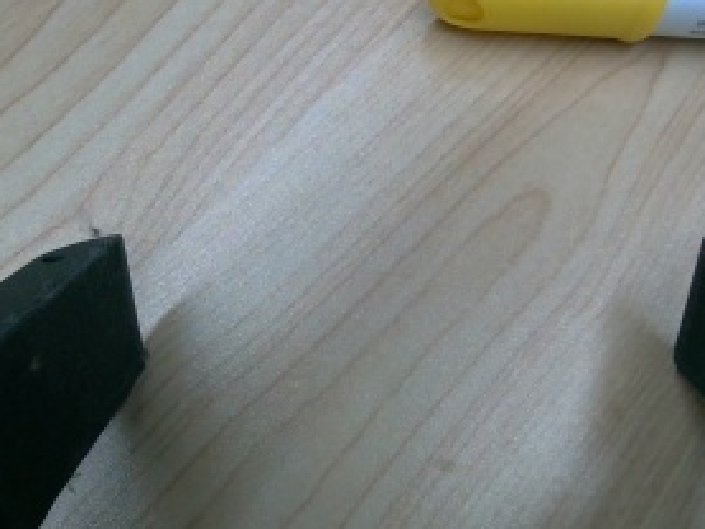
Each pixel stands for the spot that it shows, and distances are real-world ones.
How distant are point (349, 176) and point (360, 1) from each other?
0.047 metres

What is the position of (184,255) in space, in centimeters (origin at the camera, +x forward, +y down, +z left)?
(10.1, -0.2, 3.1)

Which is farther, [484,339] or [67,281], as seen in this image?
[484,339]

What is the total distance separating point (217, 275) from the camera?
0.100 metres

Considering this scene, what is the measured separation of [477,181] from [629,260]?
32 mm

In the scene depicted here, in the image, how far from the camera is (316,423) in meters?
0.089

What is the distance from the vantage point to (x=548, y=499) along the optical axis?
0.084 metres

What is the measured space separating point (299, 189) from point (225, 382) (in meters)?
0.039

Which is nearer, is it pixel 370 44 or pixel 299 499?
pixel 299 499

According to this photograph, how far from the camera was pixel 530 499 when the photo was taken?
84mm

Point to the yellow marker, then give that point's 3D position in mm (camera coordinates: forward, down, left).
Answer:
(655, 3), at (107, -52, -60)

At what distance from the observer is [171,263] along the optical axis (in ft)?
0.331

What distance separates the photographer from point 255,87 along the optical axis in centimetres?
11.6

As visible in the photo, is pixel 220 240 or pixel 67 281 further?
pixel 220 240

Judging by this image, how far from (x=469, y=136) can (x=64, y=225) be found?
0.080m

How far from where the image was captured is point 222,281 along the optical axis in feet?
0.326

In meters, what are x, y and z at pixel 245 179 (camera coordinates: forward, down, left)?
(0.108, -0.017, 0.021)

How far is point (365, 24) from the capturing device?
0.404ft
